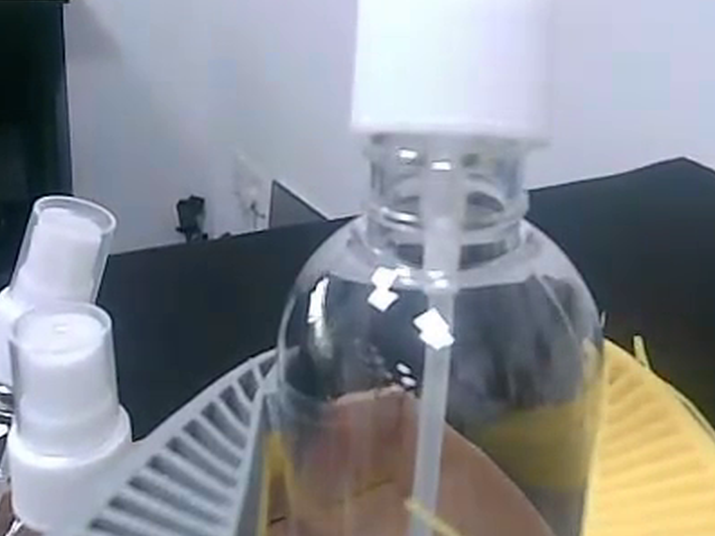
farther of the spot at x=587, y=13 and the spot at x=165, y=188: spot at x=165, y=188
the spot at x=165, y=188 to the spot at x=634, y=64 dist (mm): 1108
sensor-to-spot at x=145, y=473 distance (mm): 98
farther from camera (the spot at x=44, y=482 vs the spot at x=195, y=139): spot at x=195, y=139
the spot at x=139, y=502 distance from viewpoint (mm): 95
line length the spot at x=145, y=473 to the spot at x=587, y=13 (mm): 866
